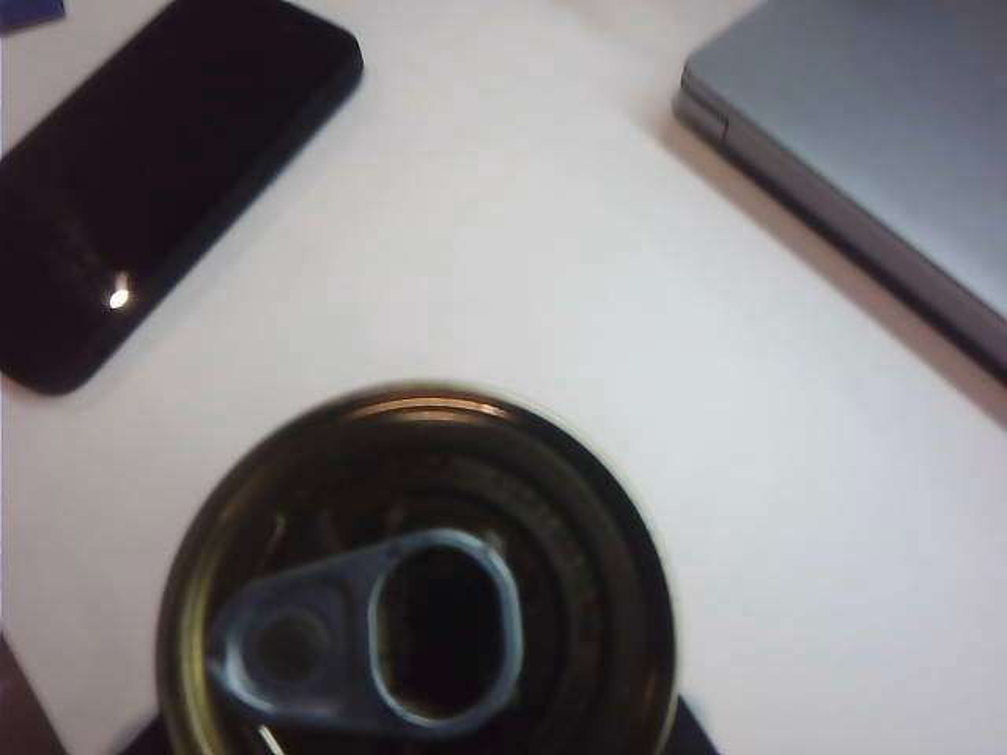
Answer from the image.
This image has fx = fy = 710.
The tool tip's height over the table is 10.0 cm.
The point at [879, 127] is 2.1 cm above the table.
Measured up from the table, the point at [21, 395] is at 0.0 cm.
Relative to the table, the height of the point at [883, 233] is 1.7 cm.
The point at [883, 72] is 2.0 cm above the table.
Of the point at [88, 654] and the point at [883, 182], the point at [88, 654] is lower.
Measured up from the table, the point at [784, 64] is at 2.1 cm.
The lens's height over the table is 20.3 cm.
